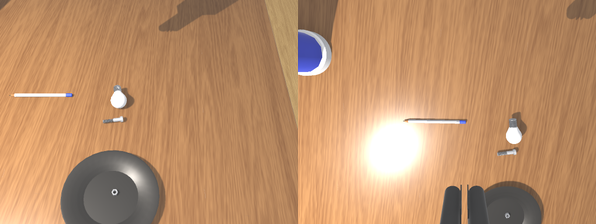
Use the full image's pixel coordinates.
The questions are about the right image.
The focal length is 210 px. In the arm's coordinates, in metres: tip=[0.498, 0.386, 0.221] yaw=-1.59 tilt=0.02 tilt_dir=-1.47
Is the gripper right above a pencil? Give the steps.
Pencil: at (436, 122)
Going straight down, the gripper lands at: (461, 117)
Gap right in the picture: about -0.054 m
Gap up in the picture: about -0.007 m
Picture right, in the arm's axes = (cos(yaw), sin(yaw)) = (cos(-1.59), sin(-1.59)) = (-0.019, -1.000)
Picture up, in the arm's axes = (-sin(yaw), cos(yaw)) = (1.000, -0.019)
Move = gap right * picture right + gap up * picture up = -0.054 * (-0.019, -1.000) + (-0.007) * (1.000, -0.019) = (-0.006, 0.054) m
Target = tip + move = (0.498, 0.386) + (-0.006, 0.054) = (0.492, 0.440) m
Length of the move = sqrt((-0.006)^2 + 0.054^2) = 0.054 m
Lined up (within 0.02 m)? 0.054 >= 0.02, so no
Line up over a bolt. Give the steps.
Bolt: at (507, 153)
Going straight down, the gripper lands at: (461, 117)
Gap right in the picture: about 0.104 m
Gap up in the picture: about -0.080 m
Picture right, in the arm's axes = (cos(yaw), sin(yaw)) = (cos(-1.59), sin(-1.59)) = (-0.019, -1.000)
Picture up, in the arm's axes = (-sin(yaw), cos(yaw)) = (1.000, -0.019)
Move = gap right * picture right + gap up * picture up = 0.104 * (-0.019, -1.000) + (-0.080) * (1.000, -0.019) = (-0.082, -0.102) m
Target = tip + move = (0.498, 0.386) + (-0.082, -0.102) = (0.416, 0.284) m
Length of the move = sqrt((-0.082)^2 + (-0.102)^2) = 0.131 m
Already lined up (within 0.02 m)? 0.131 >= 0.02, so no
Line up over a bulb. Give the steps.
Bulb: at (513, 132)
Going straight down, the gripper lands at: (461, 117)
Gap right in the picture: about 0.111 m
Gap up in the picture: about -0.026 m
Picture right, in the arm's axes = (cos(yaw), sin(yaw)) = (cos(-1.59), sin(-1.59)) = (-0.019, -1.000)
Picture up, in the arm's axes = (-sin(yaw), cos(yaw)) = (1.000, -0.019)
Move = gap right * picture right + gap up * picture up = 0.111 * (-0.019, -1.000) + (-0.026) * (1.000, -0.019) = (-0.028, -0.111) m
Target = tip + move = (0.498, 0.386) + (-0.028, -0.111) = (0.470, 0.275) m
Length of the move = sqrt((-0.028)^2 + (-0.111)^2) = 0.114 m
Already lined up (within 0.02 m)? 0.114 >= 0.02, so no
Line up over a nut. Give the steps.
Nut: at (507, 214)
Going straight down, the gripper lands at: (461, 117)
Gap right in the picture: about 0.107 m
Gap up in the picture: about -0.231 m
Picture right, in the arm's axes = (cos(yaw), sin(yaw)) = (cos(-1.59), sin(-1.59)) = (-0.019, -1.000)
Picture up, in the arm's axes = (-sin(yaw), cos(yaw)) = (1.000, -0.019)
Move = gap right * picture right + gap up * picture up = 0.107 * (-0.019, -1.000) + (-0.231) * (1.000, -0.019) = (-0.233, -0.103) m
Target = tip + move = (0.498, 0.386) + (-0.233, -0.103) = (0.265, 0.283) m
Length of the move = sqrt((-0.233)^2 + (-0.103)^2) = 0.255 m
Already lined up (within 0.02 m)? 0.255 >= 0.02, so no
